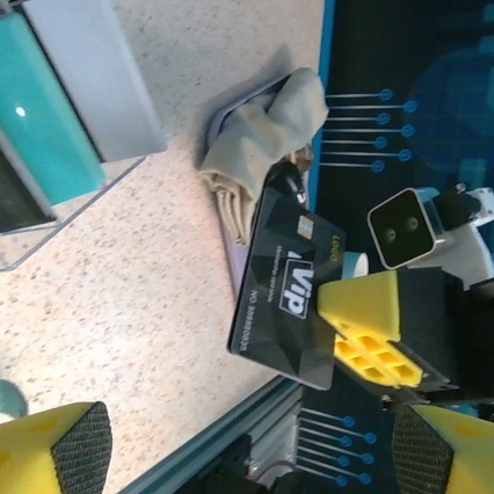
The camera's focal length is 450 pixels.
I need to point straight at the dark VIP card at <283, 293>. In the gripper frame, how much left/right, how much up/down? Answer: 1.4 centimetres to the right; 3.3 centimetres down
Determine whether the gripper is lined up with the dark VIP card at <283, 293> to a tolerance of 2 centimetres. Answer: nope
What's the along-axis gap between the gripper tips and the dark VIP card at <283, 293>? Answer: about 10.8 centimetres
